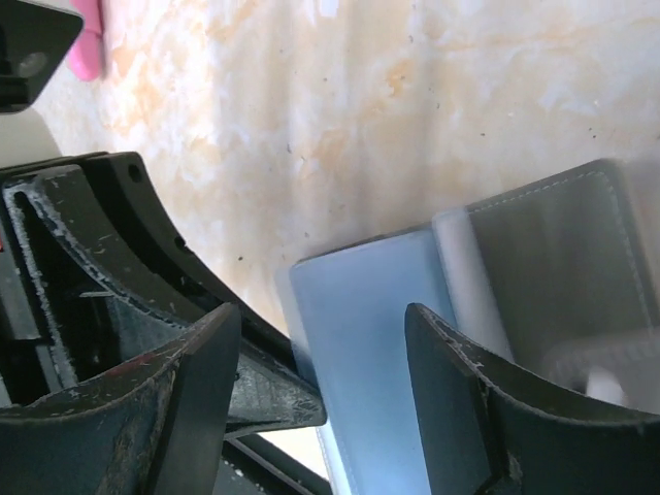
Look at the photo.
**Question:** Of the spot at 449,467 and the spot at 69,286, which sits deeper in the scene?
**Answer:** The spot at 69,286

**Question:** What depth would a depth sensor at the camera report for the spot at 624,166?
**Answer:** Roughly 13.6 cm

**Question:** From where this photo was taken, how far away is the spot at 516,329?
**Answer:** Roughly 15.4 cm

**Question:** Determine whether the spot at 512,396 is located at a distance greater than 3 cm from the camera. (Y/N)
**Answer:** Y

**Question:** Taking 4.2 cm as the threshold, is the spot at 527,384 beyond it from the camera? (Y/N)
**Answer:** Y

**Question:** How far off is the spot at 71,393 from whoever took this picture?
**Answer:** Roughly 7.6 cm

